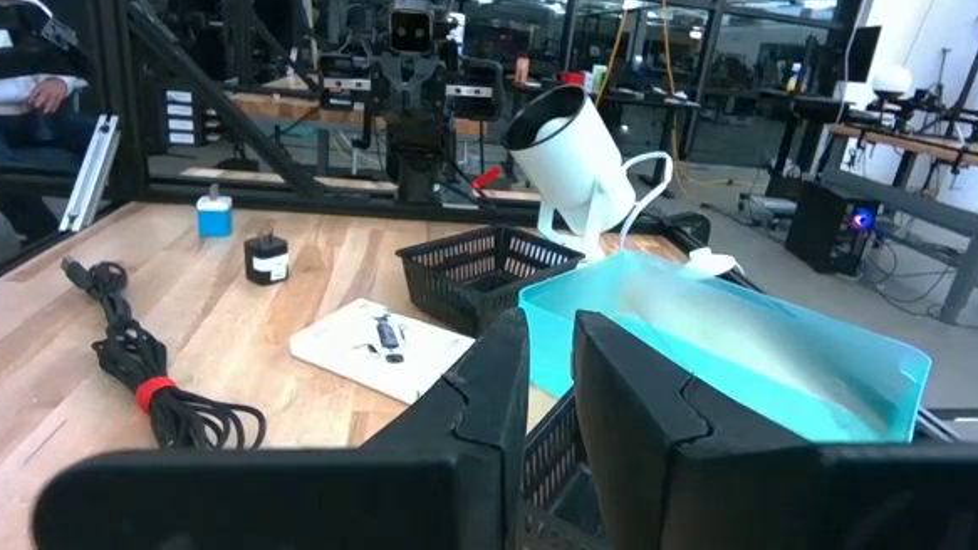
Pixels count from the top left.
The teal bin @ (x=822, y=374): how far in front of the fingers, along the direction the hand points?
28.9 cm.

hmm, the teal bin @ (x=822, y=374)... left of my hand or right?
Right.

